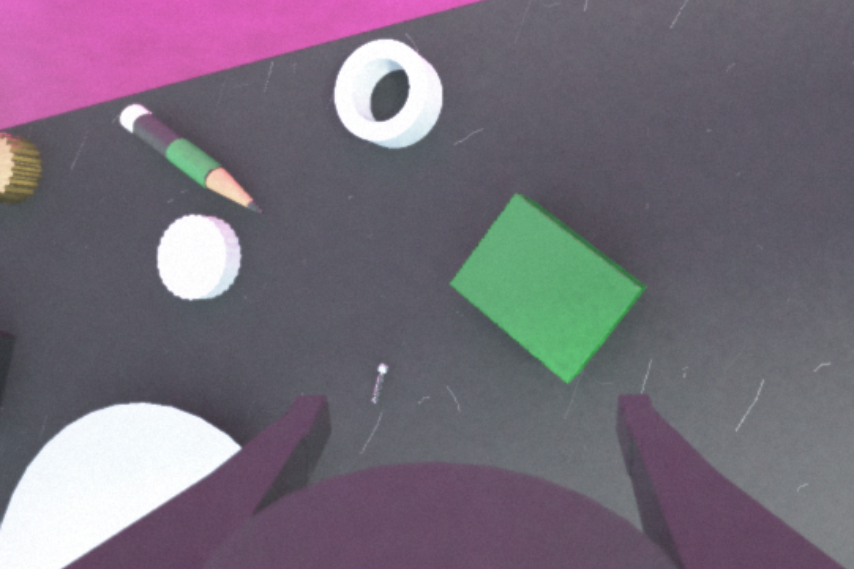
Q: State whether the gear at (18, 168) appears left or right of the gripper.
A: left
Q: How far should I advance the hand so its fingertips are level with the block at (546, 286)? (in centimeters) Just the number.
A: 10.6
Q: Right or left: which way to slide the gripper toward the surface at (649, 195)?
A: right
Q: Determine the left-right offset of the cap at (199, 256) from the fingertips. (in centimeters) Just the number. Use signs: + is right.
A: -15.8
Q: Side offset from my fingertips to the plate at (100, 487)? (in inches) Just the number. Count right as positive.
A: -8.7
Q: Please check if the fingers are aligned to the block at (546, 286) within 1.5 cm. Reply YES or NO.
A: NO
